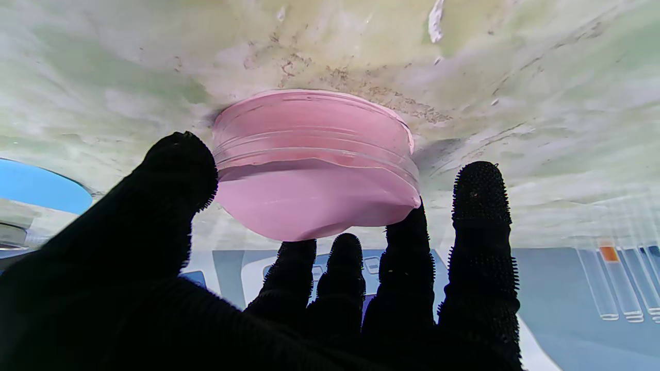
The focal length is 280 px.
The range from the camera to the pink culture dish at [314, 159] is 9 centimetres.
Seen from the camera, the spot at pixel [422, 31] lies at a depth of 7 centimetres.
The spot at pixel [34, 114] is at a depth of 11 centimetres.
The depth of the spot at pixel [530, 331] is 44 centimetres.
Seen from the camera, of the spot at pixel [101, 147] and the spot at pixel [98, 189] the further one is the spot at pixel [98, 189].
